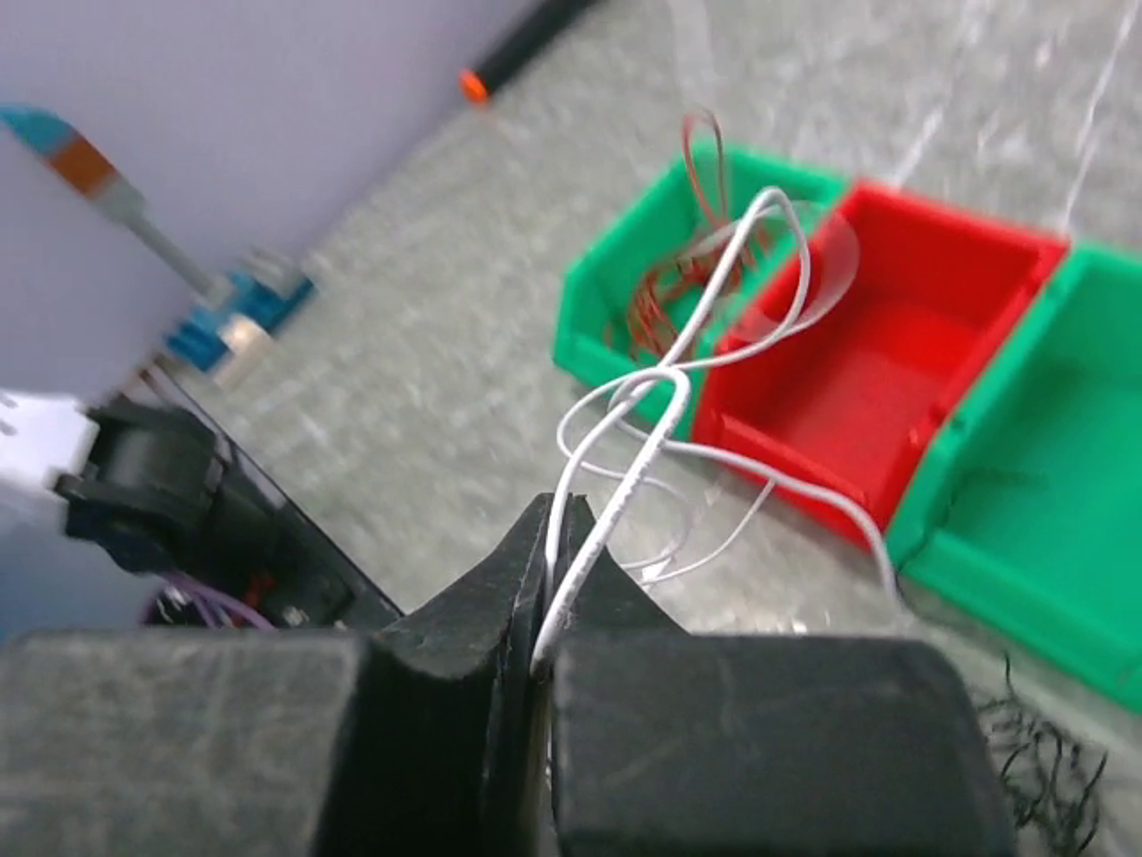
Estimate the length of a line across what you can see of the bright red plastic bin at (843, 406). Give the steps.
True size ≈ 17.2 cm
Edge pixels: (785, 470), (954, 210)
Size in pixels = √((954 − 785)² + (470 − 210)²) = 310 px
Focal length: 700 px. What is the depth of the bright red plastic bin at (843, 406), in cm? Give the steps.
Distance = focal length × true size / size in pixels = 700 × 17.2 / 310 = 38.8 cm
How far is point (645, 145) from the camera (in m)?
0.63
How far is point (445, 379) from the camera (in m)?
0.55
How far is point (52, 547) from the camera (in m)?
0.59
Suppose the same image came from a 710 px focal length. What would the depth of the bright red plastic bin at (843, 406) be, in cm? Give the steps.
Distance = focal length × true size / size in pixels = 710 × 17.2 / 310 = 39.4 cm
